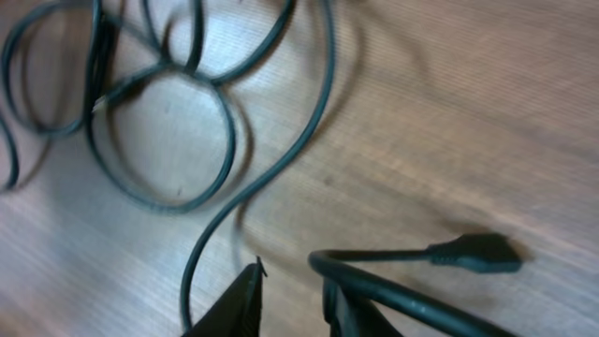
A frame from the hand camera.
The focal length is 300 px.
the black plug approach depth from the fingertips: 2.3 inches
